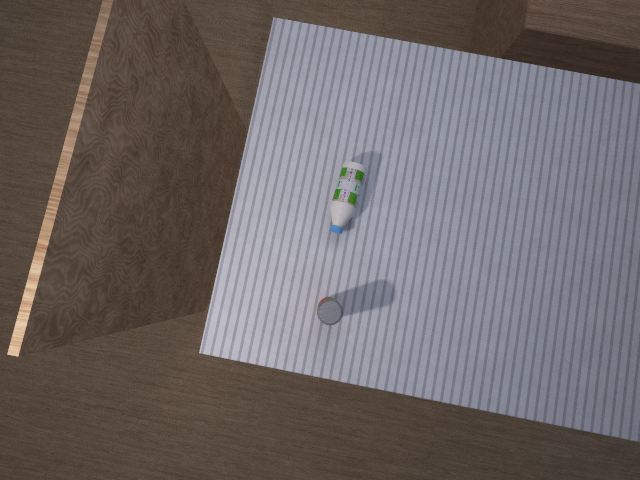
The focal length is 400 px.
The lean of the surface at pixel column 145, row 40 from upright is 0 deg.
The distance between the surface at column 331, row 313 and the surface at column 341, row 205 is 25 centimeters.
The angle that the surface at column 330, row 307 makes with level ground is 1 deg.
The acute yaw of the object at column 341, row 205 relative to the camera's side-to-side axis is 73 deg.
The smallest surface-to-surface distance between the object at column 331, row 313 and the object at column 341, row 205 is 15 centimeters.
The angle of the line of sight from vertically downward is 6 deg.
